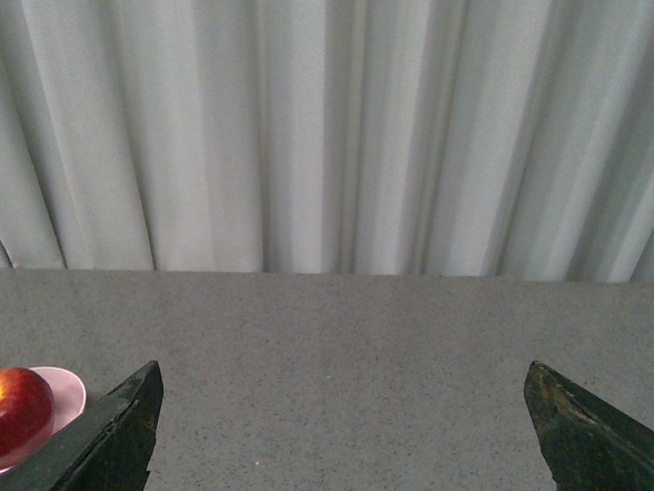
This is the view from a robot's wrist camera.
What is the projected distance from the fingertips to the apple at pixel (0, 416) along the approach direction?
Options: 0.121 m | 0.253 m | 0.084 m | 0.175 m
0.175 m
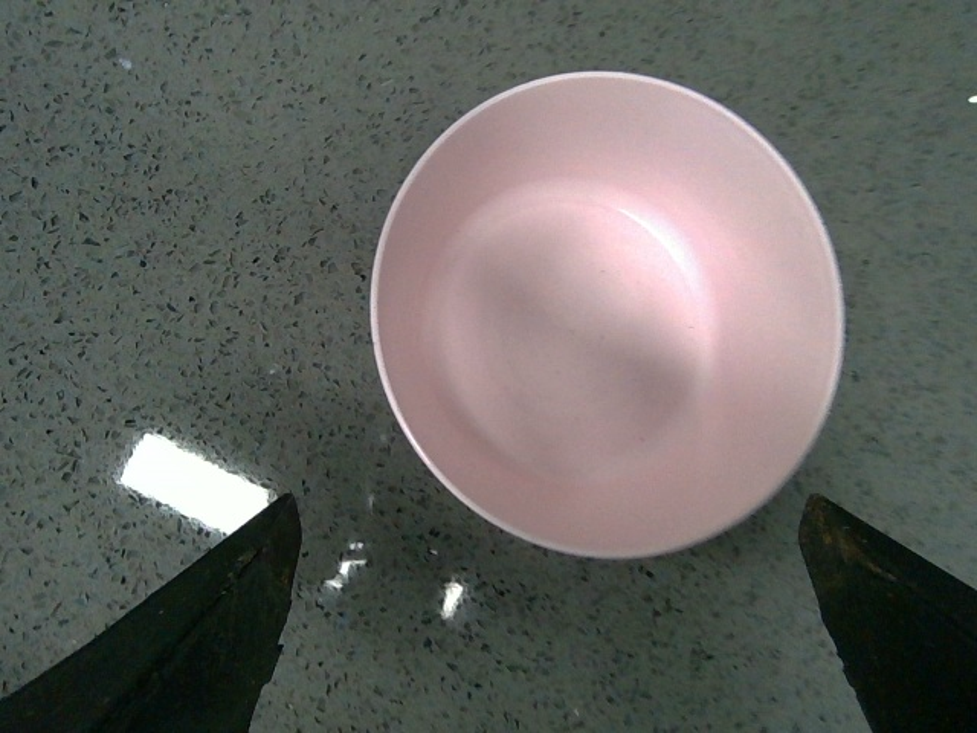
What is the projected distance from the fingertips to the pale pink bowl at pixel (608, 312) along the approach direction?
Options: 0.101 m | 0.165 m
0.101 m
